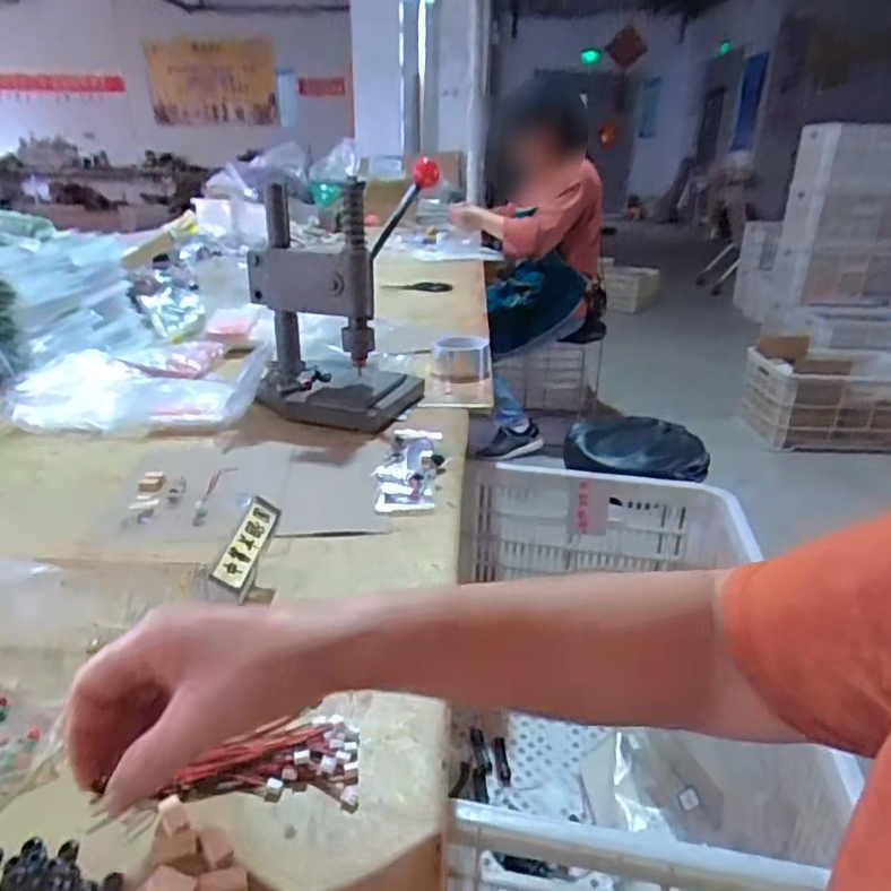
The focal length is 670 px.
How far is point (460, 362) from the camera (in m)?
1.07
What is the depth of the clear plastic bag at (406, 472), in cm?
75.7
